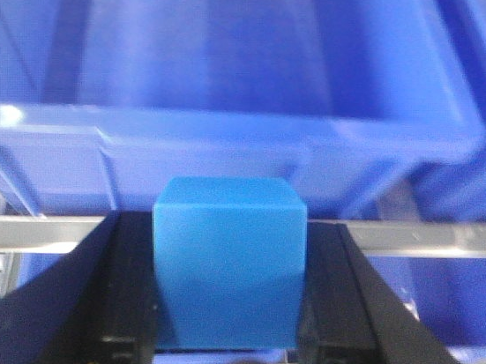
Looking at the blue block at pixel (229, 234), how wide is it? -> About 3.4 centimeters.
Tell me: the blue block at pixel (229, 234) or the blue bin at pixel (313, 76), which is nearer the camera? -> The blue block.
